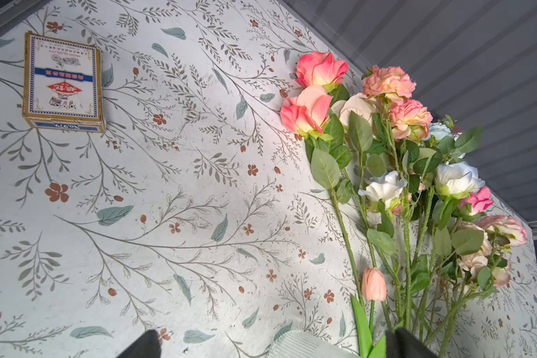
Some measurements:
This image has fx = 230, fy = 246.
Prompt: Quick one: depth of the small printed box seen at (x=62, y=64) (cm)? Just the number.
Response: 23.7

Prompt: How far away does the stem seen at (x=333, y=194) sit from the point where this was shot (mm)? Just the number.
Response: 357

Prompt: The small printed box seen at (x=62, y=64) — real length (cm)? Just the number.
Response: 9.2

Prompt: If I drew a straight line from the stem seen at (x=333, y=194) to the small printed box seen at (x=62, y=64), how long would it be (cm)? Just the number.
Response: 34.8

